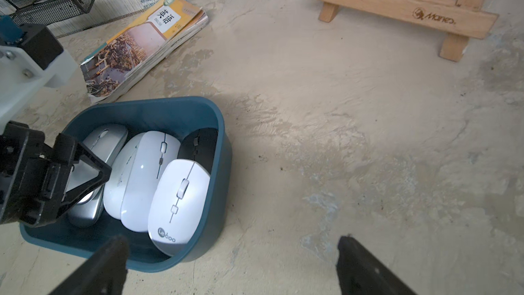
Input: How far is the wooden easel displaced sideways from the gripper fingers?
A) right: 211mm
B) left: 211mm
Output: A) right: 211mm
Input: Would the jaws have to travel up or down in the wrist-cam image to be aimed directly at the wooden easel?
A) up
B) down
Output: A) up
Input: Determine the axial distance between the fingertips and the small white mouse near (179,197).
A) 47mm
B) 102mm
C) 10mm
D) 22mm
Output: B) 102mm
